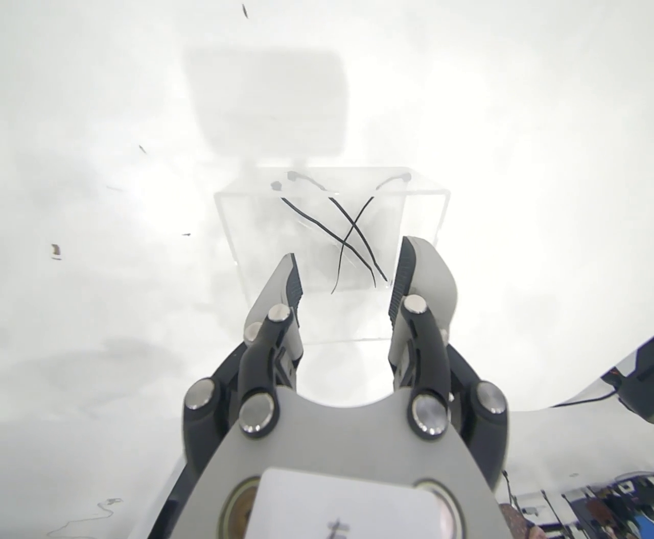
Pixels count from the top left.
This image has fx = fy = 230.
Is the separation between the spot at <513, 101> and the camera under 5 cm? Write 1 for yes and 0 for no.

0

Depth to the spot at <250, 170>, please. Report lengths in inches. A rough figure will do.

5 in

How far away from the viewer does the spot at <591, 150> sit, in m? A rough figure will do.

0.13 m

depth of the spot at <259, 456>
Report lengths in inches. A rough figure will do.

2 in

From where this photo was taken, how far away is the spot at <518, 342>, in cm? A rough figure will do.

23 cm

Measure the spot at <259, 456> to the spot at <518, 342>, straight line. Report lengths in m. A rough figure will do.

0.27 m

